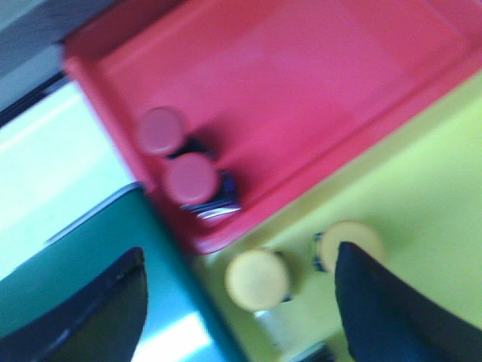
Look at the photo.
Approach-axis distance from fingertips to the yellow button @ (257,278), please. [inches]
3.8
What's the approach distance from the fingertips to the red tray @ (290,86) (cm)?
25.0
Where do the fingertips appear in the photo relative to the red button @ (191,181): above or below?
below
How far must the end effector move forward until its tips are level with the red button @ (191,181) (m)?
0.137
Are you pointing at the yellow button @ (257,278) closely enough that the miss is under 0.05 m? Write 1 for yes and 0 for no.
0
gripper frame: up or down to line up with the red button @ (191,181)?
down
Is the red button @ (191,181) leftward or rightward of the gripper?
left
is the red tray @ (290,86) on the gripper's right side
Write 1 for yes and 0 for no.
1
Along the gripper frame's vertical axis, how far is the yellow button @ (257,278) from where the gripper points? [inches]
2.9 down
